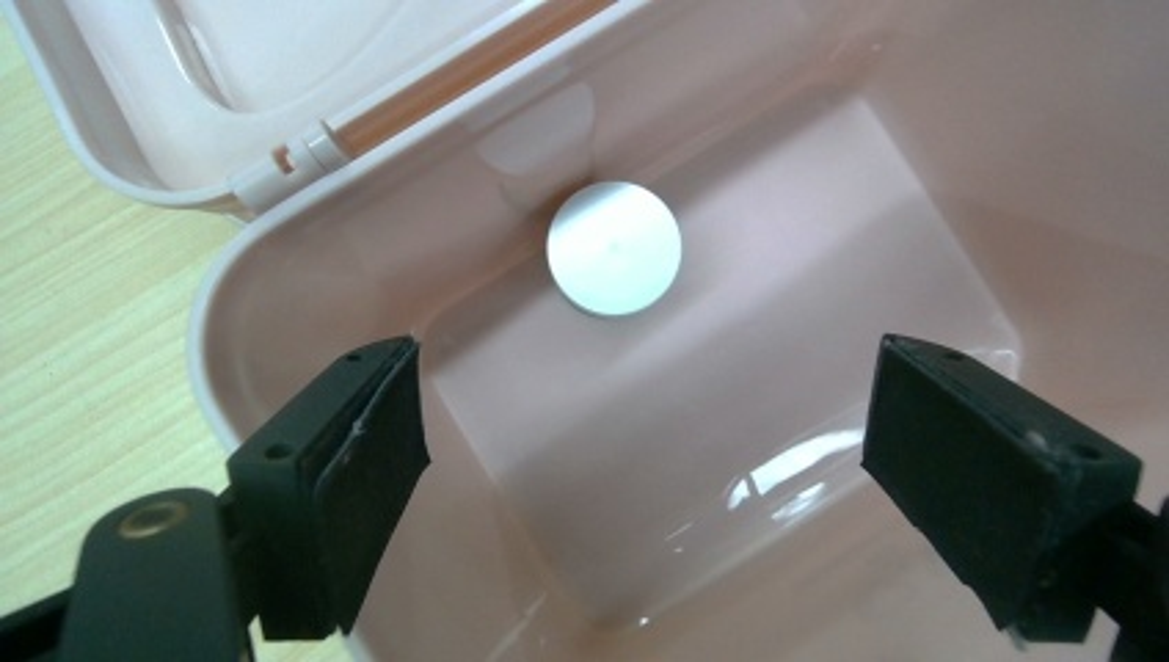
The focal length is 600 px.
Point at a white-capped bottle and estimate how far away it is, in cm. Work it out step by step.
Position in the image: (616, 249)
Endpoints: (566, 296), (660, 202)
Span in pixels = sqrt((660 - 566)^2 + (296 - 202)^2) = 133 px
Physical span: about 4.0 cm
Depth = focal length * physical span / span in pixels = 600 * 4.0 / 133 = 18.0 cm
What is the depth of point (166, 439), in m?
0.226
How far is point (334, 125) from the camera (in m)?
0.110
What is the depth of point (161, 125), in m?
0.128
